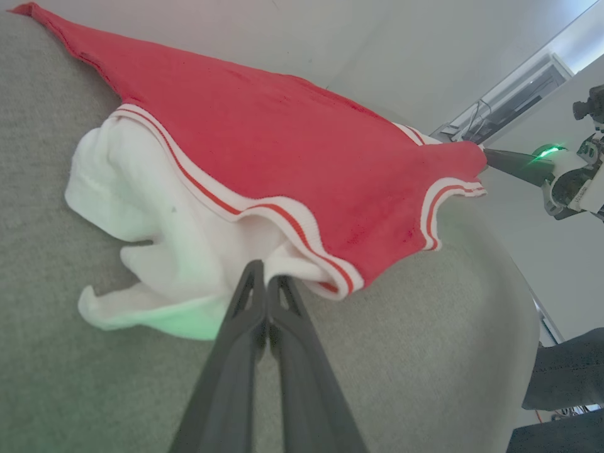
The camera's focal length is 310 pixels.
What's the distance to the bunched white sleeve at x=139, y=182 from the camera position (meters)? 0.138 meters
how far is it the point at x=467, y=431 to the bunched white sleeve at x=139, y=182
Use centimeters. 31.7 centimeters
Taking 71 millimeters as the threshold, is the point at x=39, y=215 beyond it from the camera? yes
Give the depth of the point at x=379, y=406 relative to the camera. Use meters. 0.213 meters
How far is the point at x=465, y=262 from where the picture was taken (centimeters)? 41.3 centimeters
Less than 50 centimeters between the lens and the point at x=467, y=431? yes
